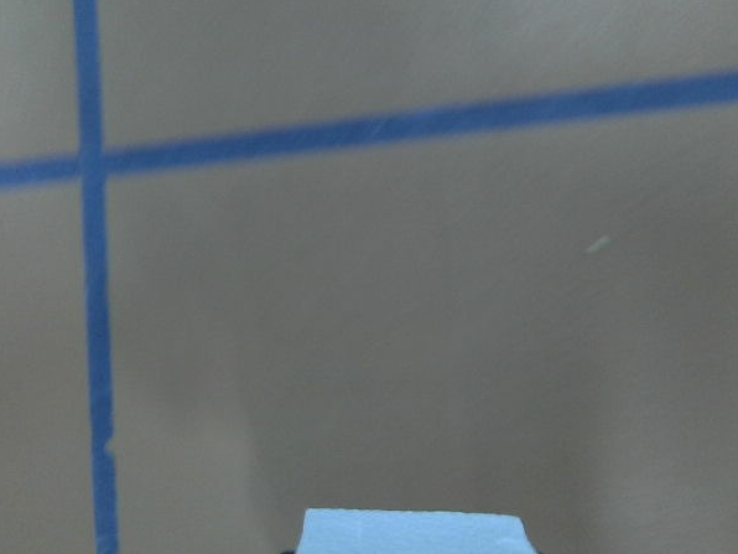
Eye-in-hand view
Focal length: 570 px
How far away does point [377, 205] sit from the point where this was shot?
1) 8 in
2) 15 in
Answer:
1) 8 in
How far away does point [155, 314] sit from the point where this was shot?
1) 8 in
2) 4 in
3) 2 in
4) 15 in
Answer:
1) 8 in
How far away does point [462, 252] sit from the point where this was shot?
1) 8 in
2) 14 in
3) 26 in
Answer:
1) 8 in
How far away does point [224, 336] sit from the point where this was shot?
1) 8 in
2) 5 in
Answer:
1) 8 in
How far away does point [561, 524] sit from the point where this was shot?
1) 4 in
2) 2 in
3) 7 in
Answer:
3) 7 in
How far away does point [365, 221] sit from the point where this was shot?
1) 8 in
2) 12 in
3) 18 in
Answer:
1) 8 in
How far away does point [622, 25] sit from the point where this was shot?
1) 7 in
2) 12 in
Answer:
1) 7 in
